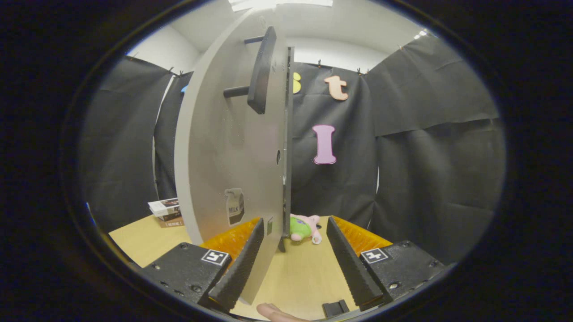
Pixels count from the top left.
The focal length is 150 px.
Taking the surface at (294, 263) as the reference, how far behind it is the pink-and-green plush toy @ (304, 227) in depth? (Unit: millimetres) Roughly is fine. 206 mm
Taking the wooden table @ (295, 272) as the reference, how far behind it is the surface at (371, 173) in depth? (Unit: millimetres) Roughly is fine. 689 mm
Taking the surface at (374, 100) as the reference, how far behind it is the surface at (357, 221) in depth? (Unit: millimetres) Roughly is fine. 166 mm
